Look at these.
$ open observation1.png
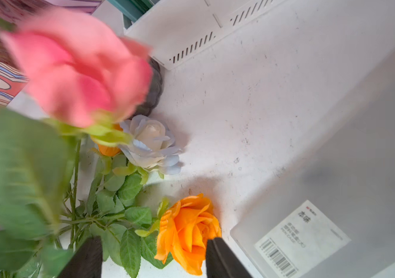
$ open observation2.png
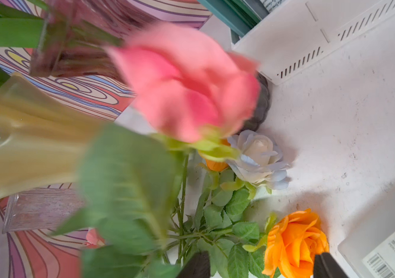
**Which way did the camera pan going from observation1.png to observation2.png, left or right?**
left

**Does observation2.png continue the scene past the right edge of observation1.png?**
no

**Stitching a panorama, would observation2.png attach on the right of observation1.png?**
no

